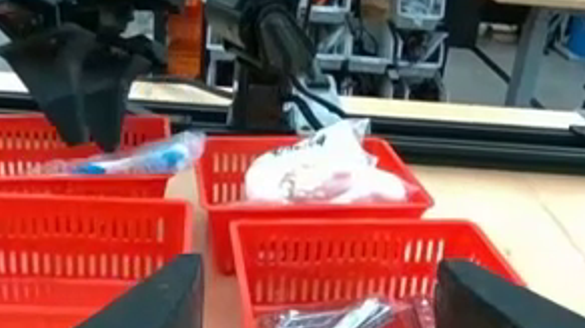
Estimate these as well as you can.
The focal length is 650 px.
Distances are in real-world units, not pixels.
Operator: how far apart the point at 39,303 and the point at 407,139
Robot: 0.380 m
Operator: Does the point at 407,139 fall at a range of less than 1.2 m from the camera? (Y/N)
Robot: Y
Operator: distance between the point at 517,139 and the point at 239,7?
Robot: 0.315 m
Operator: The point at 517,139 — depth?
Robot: 0.662 m
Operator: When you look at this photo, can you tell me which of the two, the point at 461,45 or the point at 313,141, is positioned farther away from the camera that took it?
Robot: The point at 461,45
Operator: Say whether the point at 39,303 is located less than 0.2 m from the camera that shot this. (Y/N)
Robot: N
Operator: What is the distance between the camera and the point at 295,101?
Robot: 0.610 m
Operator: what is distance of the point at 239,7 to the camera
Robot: 0.537 m
